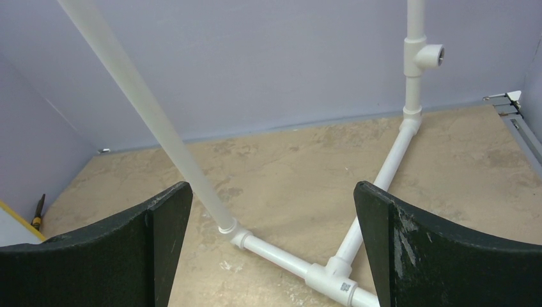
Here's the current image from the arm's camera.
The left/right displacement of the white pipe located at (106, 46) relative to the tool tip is 16.0 cm to the left.
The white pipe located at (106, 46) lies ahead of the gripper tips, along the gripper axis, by 17.5 cm.
